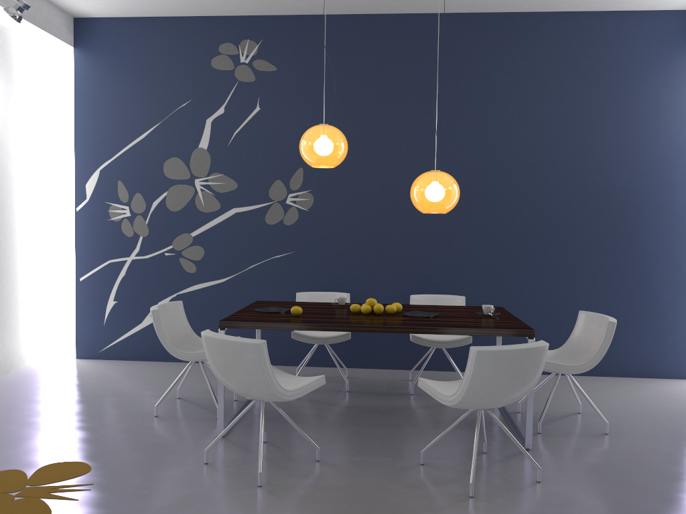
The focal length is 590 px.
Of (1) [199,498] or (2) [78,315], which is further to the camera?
(2) [78,315]

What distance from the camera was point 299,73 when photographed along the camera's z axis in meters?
5.87

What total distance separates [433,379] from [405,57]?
10.2 ft

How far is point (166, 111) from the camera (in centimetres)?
600

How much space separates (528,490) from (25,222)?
5.10 m

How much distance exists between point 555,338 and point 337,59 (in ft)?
11.4

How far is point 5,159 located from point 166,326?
2.46 m

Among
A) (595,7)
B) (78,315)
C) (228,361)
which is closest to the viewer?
(228,361)

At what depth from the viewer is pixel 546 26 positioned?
567cm

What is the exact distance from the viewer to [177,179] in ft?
19.8

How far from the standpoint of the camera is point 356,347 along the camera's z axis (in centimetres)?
596

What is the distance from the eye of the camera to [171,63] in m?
5.97

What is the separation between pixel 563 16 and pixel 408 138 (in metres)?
1.85

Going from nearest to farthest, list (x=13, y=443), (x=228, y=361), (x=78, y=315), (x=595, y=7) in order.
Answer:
(x=228, y=361), (x=13, y=443), (x=595, y=7), (x=78, y=315)

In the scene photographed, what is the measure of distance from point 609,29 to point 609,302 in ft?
8.55

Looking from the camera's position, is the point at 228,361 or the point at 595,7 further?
the point at 595,7

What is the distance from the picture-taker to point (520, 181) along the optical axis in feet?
18.9

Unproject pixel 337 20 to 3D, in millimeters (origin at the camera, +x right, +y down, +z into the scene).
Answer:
(-49, -2320, 5820)

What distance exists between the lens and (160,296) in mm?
6093

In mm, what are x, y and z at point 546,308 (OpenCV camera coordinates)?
(1989, 506, 5792)

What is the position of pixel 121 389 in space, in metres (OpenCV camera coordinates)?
(-1.89, 1.13, 5.07)

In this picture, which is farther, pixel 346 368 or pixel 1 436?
pixel 346 368

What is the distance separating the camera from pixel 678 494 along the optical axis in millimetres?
3201
